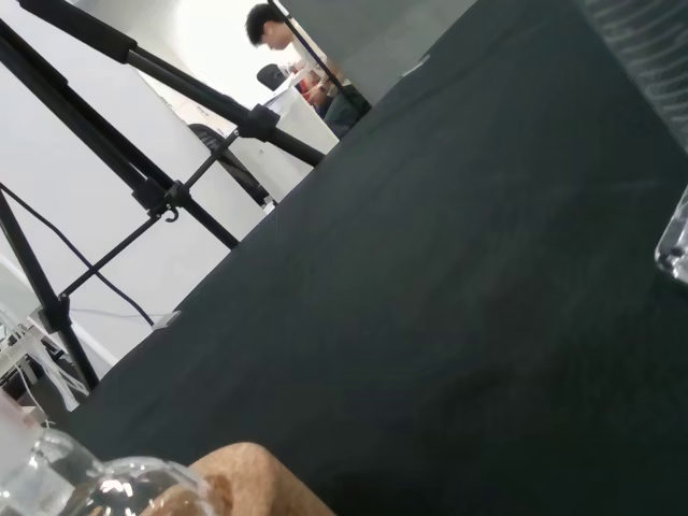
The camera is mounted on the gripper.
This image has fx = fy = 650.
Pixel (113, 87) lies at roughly 239.3 centimetres from the camera.
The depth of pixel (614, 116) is 25.8 centimetres.
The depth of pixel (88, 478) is 14.5 centimetres.
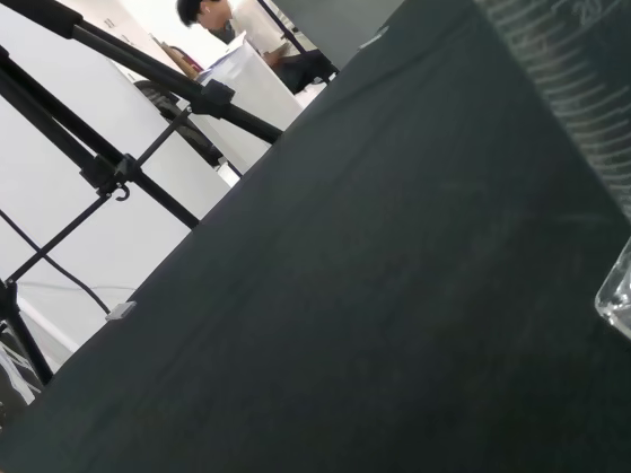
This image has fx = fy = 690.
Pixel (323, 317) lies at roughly 30.4 centimetres from the camera.
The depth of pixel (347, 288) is 30.8 centimetres.
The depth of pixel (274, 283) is 38.2 centimetres.
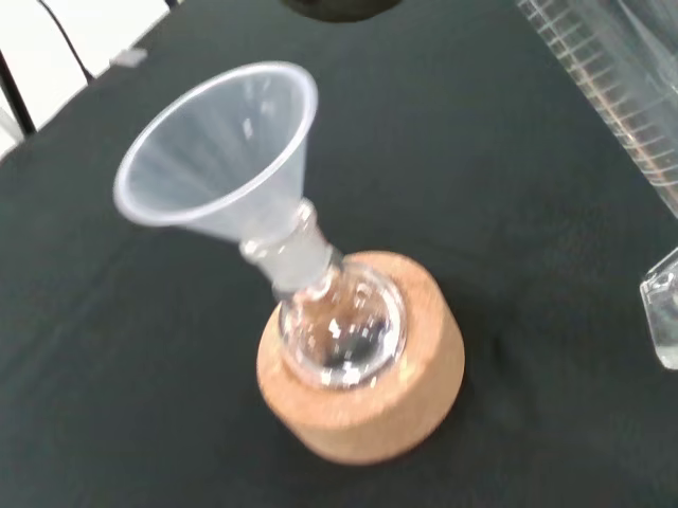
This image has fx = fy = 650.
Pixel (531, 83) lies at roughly 35.7 centimetres from the camera.
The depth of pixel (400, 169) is 35.3 centimetres.
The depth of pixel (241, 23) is 55.9 centimetres.
